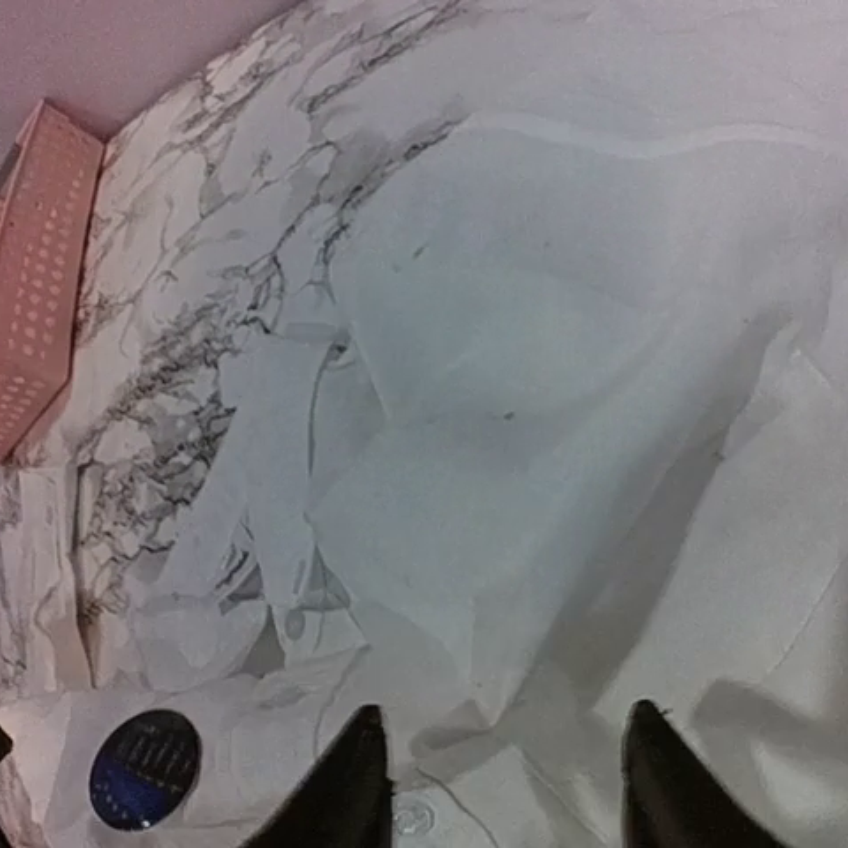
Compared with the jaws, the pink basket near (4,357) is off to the left.
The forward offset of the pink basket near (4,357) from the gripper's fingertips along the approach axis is 24.0 cm.
